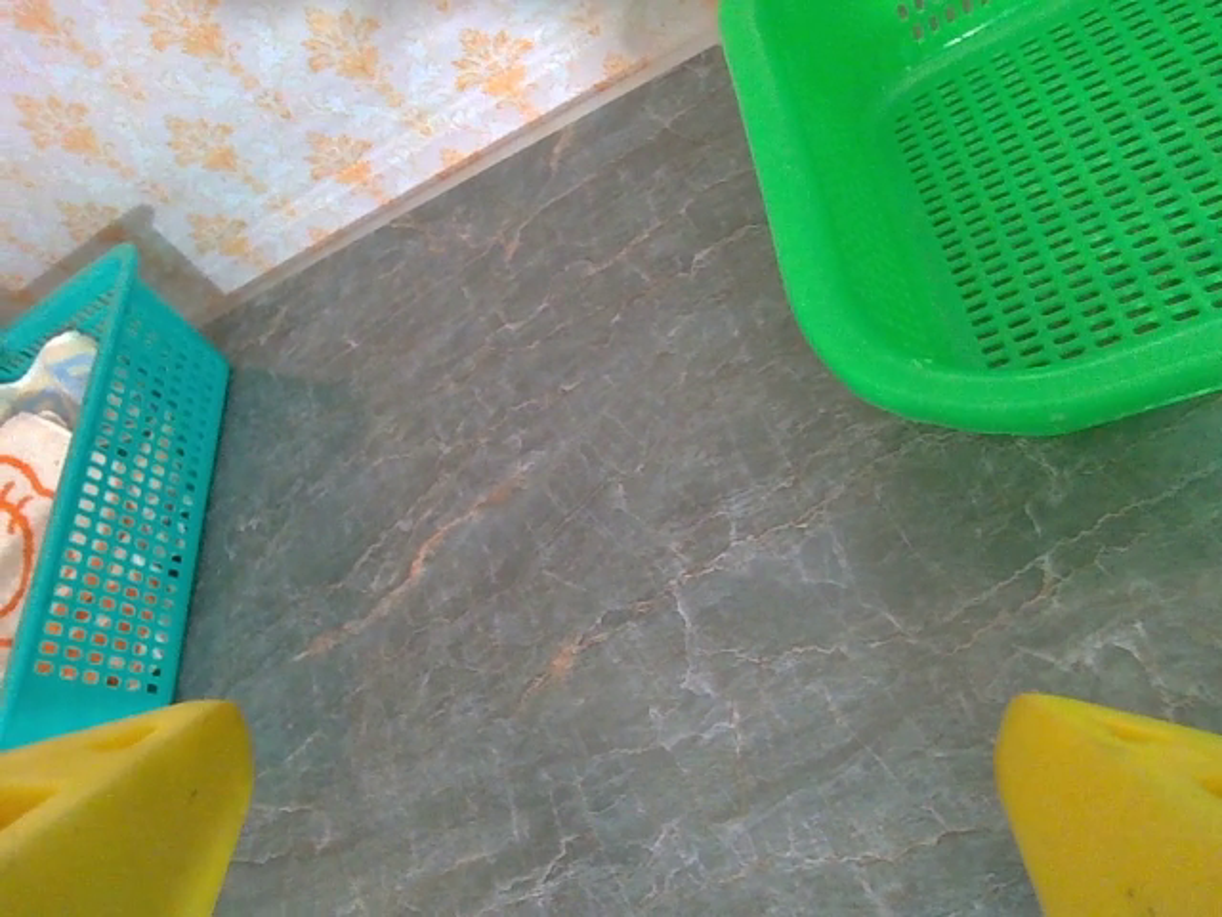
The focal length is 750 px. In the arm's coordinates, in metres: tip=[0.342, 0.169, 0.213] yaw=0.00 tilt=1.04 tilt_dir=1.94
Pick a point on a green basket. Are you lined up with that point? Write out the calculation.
Green basket: at (990, 172)
Spot straight below the gripper: (935, 794)
Offset right in the image ≈ 0.068 m
Offset up in the image ≈ 0.235 m
Image right, in the arm's axes = (cos(yaw), sin(yaw)) = (cos(0.00), sin(0.00)) = (1.000, 0.000)
Image up, in the arm's axes = (-sin(yaw), cos(yaw)) = (0.000, 1.000)
Move = offset right · image right + offset up · image up = 0.068 · (1.000, 0.000) + 0.235 · (0.000, 1.000) = (0.068, 0.235) m
Goal = tip + move = (0.342, 0.169) + (0.068, 0.235) = (0.410, 0.404) m
Distance to move = √(0.068² + 0.235²) = 0.245 m
Lined up (within 0.02 m)? 0.245 ≥ 0.02, so no
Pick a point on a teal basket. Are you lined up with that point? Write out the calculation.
Teal basket: at (104, 619)
Spot straight below the gripper: (935, 794)
Offset right in the image ≈ -0.421 m
Offset up in the image ≈ 0.099 m
Image right, in the arm's axes = (cos(yaw), sin(yaw)) = (cos(0.00), sin(0.00)) = (1.000, 0.000)
Image up, in the arm's axes = (-sin(yaw), cos(yaw)) = (0.000, 1.000)
Move = offset right · image right + offset up · image up = -0.421 · (1.000, 0.000) + 0.099 · (0.000, 1.000) = (-0.421, 0.099) m
Goal = tip + move = (0.342, 0.169) + (-0.421, 0.099) = (-0.079, 0.268) m
Distance to move = √((-0.421)² + 0.099²) = 0.432 m
Lined up (within 0.02 m)? 0.432 ≥ 0.02, so no
